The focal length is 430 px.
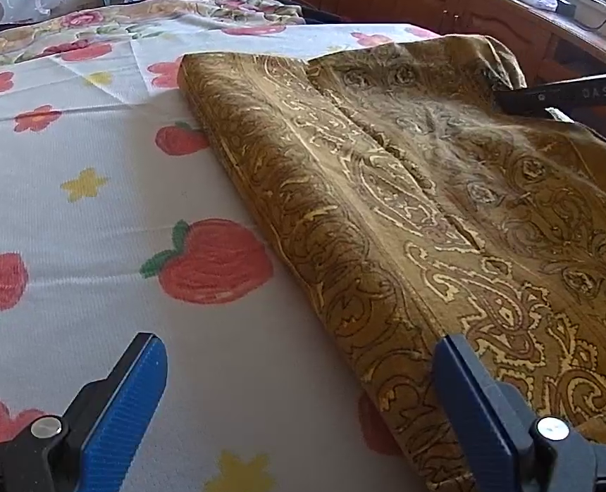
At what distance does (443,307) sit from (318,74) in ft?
0.681

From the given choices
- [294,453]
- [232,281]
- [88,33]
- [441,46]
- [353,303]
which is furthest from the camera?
[88,33]

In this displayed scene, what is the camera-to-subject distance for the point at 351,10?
172.4 centimetres

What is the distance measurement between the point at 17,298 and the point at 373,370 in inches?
5.48

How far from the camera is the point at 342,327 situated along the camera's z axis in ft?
0.491

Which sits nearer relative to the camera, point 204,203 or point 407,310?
point 407,310

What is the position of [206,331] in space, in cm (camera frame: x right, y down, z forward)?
(-3.5, 3.1, 15.4)

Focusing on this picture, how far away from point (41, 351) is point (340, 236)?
0.121m

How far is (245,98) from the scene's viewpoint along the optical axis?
0.238 meters

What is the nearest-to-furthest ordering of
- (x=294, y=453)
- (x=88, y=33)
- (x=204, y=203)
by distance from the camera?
(x=294, y=453) → (x=204, y=203) → (x=88, y=33)

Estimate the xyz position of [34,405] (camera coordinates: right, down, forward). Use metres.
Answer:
(-0.091, 0.055, 0.120)

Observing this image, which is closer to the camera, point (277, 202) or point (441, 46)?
point (277, 202)

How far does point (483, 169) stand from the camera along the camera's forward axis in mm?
242

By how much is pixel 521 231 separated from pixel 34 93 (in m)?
0.332

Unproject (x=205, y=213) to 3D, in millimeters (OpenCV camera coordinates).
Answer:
(-45, -15, 198)

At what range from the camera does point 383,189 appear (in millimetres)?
208

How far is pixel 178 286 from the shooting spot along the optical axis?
0.544ft

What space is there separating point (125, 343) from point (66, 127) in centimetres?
16.4

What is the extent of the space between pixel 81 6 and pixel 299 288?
2.039 meters

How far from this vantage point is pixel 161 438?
0.123 meters

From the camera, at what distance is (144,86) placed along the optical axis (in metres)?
0.281

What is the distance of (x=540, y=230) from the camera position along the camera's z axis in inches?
8.20

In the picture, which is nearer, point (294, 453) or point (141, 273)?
point (294, 453)
